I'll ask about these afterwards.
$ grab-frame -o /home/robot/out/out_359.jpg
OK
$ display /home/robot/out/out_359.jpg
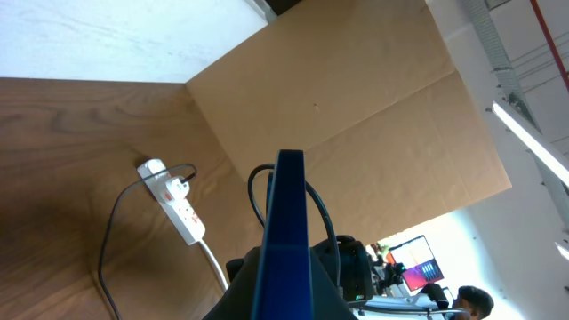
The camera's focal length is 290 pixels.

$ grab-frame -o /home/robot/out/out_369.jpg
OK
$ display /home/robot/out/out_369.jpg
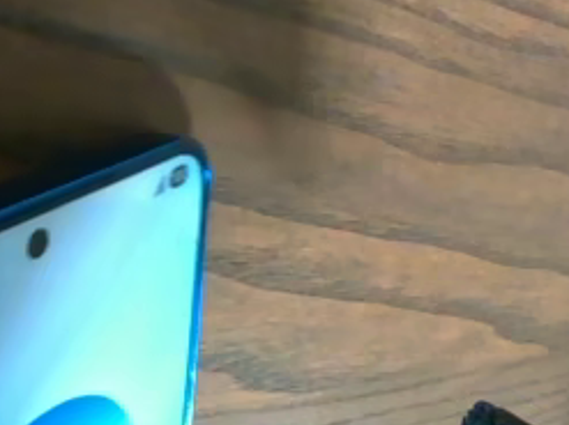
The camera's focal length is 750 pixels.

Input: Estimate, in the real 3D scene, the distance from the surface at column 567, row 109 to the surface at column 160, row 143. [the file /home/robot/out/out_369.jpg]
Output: 11.8cm
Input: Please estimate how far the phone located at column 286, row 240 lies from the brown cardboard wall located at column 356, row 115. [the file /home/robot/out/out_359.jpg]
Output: 87.2cm
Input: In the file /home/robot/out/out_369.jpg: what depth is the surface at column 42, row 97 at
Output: 9.5cm
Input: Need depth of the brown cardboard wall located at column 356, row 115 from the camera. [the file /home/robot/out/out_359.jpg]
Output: 90.7cm
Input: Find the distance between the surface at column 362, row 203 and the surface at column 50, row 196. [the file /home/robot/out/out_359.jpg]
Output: 83.0cm
